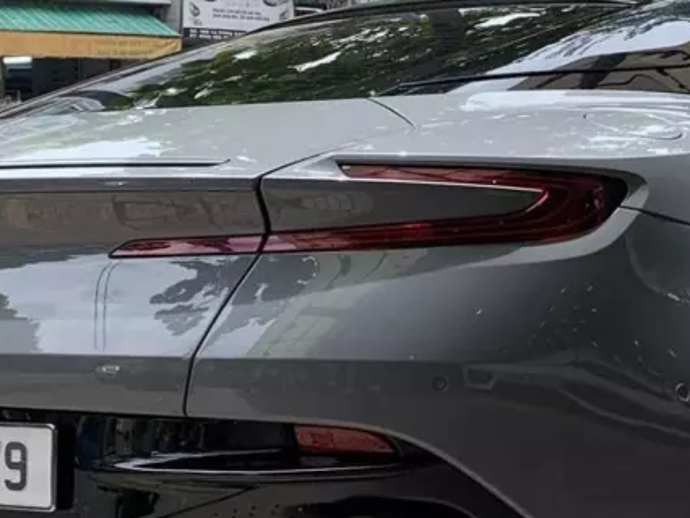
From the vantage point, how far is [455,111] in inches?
109

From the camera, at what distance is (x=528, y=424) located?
2385 millimetres

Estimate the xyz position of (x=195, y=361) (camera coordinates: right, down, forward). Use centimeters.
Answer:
(-20, 14, 245)

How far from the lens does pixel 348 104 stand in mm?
2892

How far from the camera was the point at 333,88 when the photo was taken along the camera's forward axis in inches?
122

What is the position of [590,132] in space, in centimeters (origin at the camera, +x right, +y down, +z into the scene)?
(36, -19, 263)

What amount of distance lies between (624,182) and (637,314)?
193 millimetres

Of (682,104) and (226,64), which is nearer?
(682,104)

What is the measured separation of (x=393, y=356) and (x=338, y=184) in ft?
0.86

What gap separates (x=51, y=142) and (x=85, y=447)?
56 cm

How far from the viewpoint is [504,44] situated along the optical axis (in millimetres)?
3250

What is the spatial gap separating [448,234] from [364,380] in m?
0.24

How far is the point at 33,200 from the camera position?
266 cm

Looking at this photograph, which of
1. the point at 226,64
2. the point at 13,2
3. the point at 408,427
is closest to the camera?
the point at 408,427

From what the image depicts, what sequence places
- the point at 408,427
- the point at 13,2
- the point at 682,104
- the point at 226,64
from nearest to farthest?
the point at 408,427 < the point at 682,104 < the point at 226,64 < the point at 13,2

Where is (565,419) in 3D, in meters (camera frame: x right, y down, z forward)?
(0.30, 0.22, 2.40)

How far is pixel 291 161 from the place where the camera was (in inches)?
101

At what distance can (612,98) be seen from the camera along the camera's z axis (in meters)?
2.87

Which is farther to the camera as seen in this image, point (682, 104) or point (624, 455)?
point (682, 104)

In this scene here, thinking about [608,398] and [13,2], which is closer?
[608,398]

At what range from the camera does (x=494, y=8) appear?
3.60 metres

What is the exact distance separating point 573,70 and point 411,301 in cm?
79

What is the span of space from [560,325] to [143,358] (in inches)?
22.4
